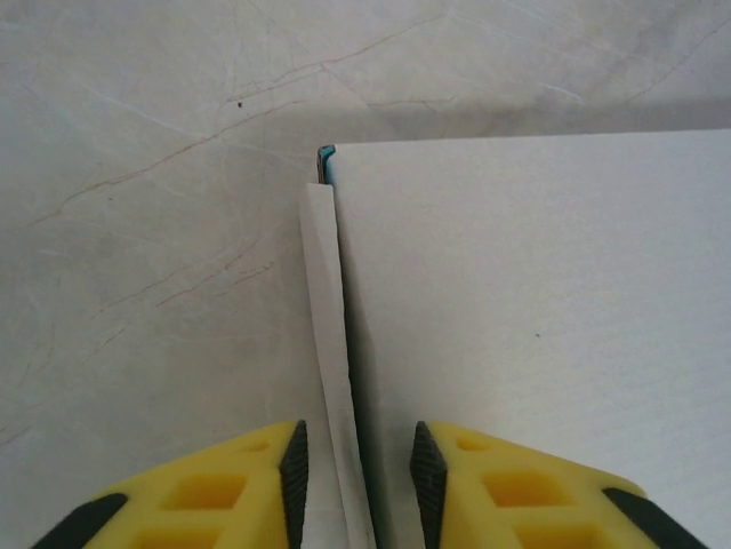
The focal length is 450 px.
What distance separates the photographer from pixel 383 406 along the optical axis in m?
0.101

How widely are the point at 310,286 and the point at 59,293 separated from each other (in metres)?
0.058

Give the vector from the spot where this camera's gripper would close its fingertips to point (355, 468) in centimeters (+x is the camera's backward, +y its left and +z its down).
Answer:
(-1.0, 0.2, 0.9)

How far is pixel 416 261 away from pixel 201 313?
55 mm

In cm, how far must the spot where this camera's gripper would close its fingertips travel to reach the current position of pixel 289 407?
2.9

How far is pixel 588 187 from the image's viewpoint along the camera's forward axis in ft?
0.413

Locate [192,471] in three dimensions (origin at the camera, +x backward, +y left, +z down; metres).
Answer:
(-0.069, 0.026, 0.030)

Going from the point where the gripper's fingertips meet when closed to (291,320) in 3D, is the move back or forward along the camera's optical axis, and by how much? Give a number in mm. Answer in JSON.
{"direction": "forward", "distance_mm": 25}

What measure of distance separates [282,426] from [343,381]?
2.1 centimetres

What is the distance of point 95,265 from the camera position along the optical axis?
0.347 feet

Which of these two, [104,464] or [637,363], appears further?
[637,363]

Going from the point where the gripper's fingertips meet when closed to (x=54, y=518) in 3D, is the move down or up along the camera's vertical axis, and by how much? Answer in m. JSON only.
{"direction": "down", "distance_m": 0.019}

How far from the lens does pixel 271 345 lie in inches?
4.55

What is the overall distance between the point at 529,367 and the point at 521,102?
0.086 meters

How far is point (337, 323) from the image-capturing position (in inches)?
4.00

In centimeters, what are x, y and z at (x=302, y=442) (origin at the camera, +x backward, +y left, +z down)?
(-8.5, 1.1, 3.2)

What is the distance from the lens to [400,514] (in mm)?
99

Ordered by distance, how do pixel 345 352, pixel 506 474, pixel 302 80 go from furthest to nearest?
pixel 302 80 > pixel 345 352 > pixel 506 474

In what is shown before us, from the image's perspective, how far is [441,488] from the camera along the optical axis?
70 millimetres

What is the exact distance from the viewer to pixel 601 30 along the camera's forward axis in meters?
0.159

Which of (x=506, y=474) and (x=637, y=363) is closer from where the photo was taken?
(x=506, y=474)

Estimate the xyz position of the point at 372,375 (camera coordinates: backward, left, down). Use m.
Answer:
(-0.102, -0.003, 0.023)

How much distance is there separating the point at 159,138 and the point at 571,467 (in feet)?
0.373

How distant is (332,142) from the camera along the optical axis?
0.126 meters

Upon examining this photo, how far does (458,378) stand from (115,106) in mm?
107

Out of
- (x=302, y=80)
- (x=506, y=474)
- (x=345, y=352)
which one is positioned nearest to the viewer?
(x=506, y=474)

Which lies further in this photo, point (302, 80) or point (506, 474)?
point (302, 80)
